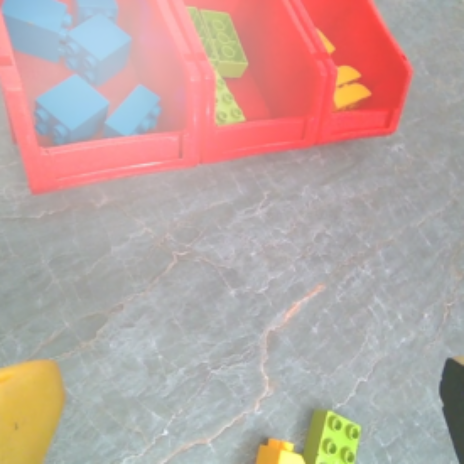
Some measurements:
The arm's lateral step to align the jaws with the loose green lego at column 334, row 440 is 0.061 m to the right.
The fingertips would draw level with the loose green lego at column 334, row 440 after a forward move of 0.113 m.
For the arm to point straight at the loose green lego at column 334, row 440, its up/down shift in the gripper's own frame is 0.177 m down.
